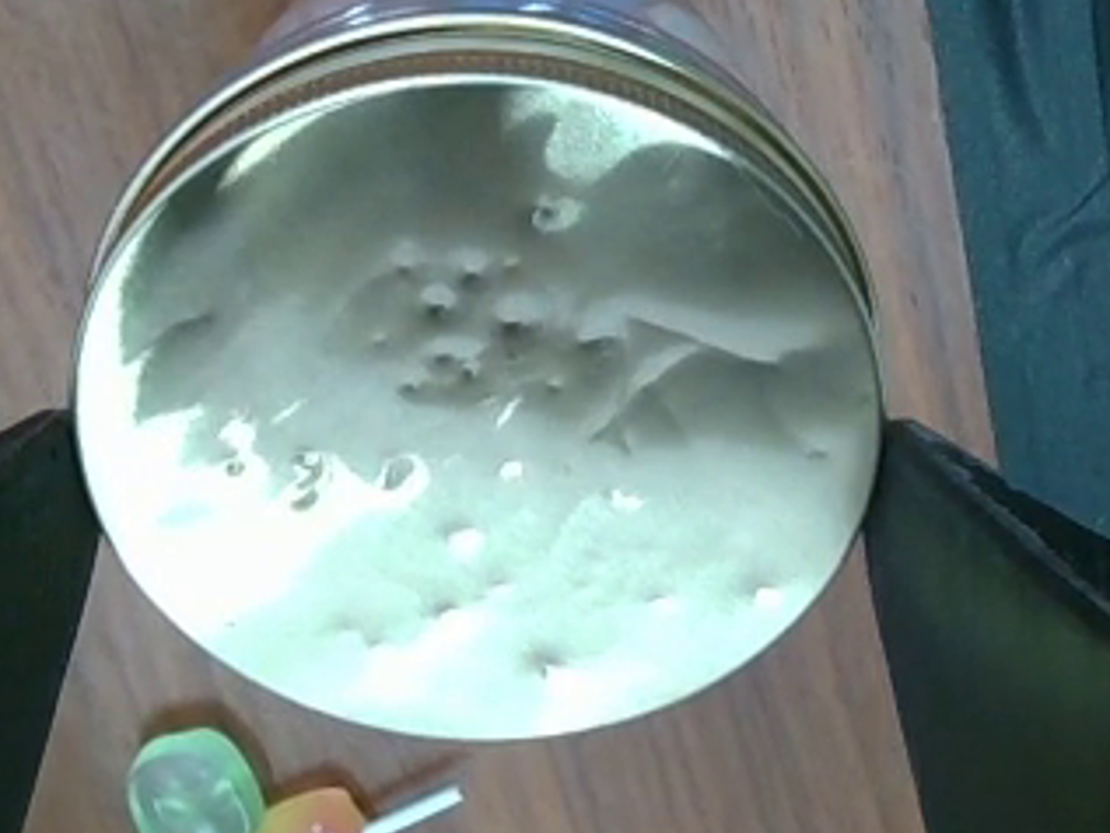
The round gold metal lid at (481, 390) measures 8 cm across.
The estimated depth of the round gold metal lid at (481, 390) from the camera is 13 cm.
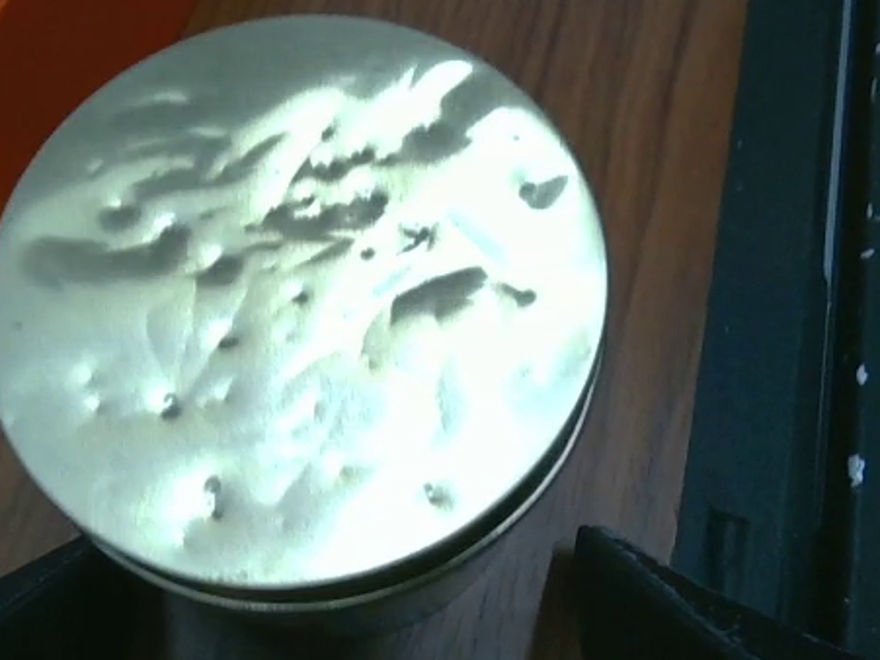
The estimated depth of the round gold metal lid at (295, 297) from the camera is 9 cm.
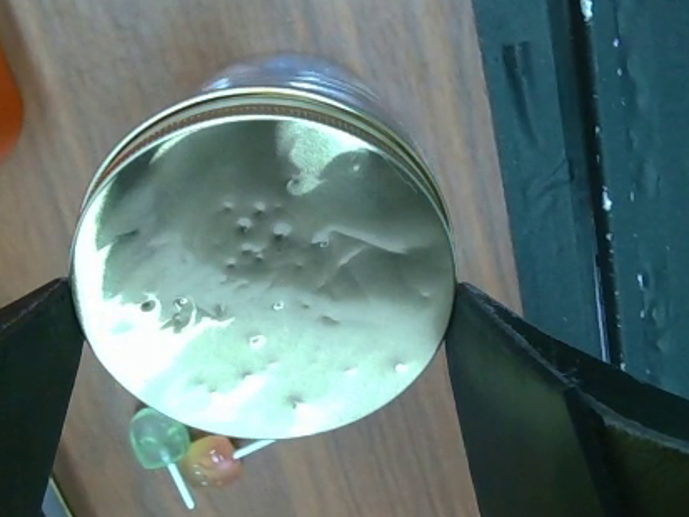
The estimated depth of the round gold metal lid at (264, 266) from the camera is 13 cm.
